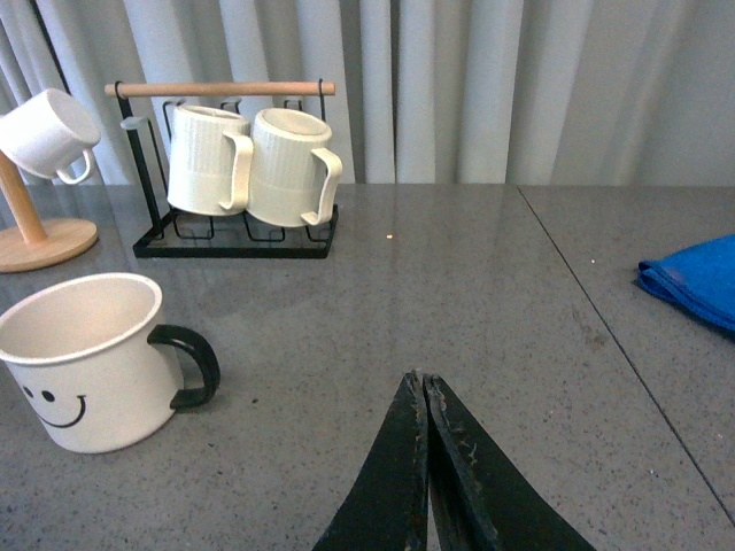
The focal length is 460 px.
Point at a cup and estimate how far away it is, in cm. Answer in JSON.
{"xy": [89, 362], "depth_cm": 25.1}
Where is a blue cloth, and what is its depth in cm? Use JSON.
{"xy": [697, 279], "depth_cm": 42.2}
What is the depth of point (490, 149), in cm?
70.4
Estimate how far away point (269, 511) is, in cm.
25.9
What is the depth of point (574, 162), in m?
0.71
